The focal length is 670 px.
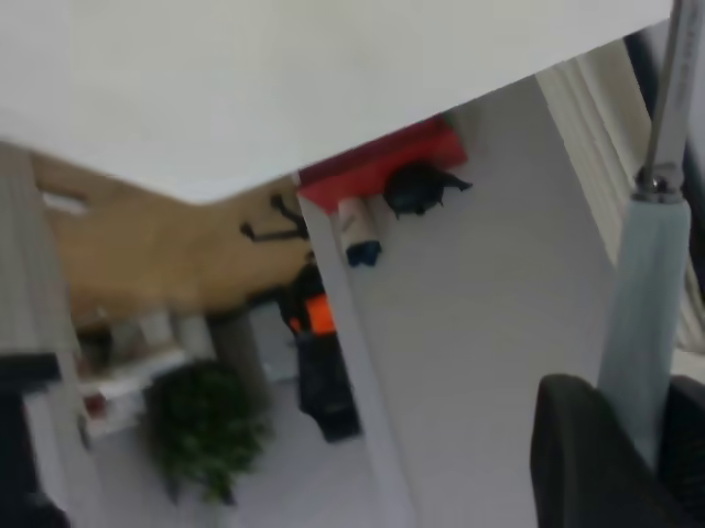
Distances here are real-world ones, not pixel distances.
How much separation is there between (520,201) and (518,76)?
2.976 feet

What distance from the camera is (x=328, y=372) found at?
144.10 inches

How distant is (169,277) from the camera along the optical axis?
13.290 feet

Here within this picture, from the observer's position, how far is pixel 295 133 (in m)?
0.665

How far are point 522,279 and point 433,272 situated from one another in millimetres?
214

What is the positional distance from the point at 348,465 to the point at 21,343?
3.181 metres

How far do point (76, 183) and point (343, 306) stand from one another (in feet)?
4.590

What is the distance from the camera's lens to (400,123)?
28.35 inches

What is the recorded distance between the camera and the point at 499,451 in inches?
62.95

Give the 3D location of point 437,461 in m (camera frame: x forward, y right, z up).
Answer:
(1.648, 0.190, -0.463)

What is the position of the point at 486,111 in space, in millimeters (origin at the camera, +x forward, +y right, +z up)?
(1598, 298, 379)

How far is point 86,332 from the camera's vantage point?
4813 mm

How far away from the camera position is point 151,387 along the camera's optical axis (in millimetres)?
5120

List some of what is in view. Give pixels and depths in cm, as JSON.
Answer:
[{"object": "blue spoon", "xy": [650, 308], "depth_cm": 11.1}]

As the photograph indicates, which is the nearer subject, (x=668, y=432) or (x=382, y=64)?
(x=668, y=432)

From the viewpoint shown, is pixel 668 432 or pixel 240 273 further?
pixel 240 273

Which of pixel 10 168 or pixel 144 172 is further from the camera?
pixel 10 168

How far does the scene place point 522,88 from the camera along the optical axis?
156.8cm
